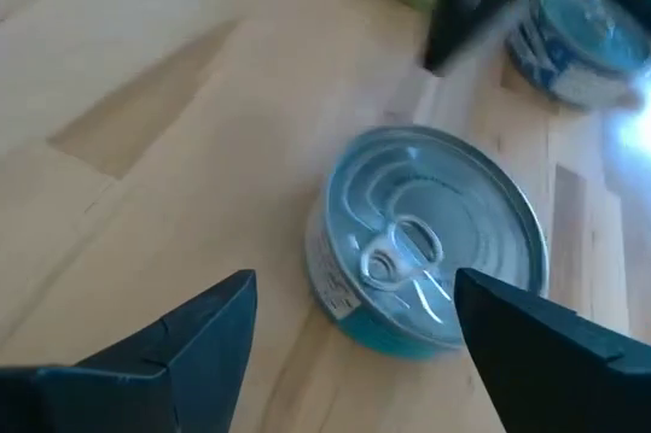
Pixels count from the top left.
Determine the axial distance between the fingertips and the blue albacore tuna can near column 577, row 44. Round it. That'd be 16cm.
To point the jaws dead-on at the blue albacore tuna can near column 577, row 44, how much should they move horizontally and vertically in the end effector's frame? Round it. Go 14cm right and 7cm up.
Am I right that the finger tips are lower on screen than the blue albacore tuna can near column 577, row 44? Yes.
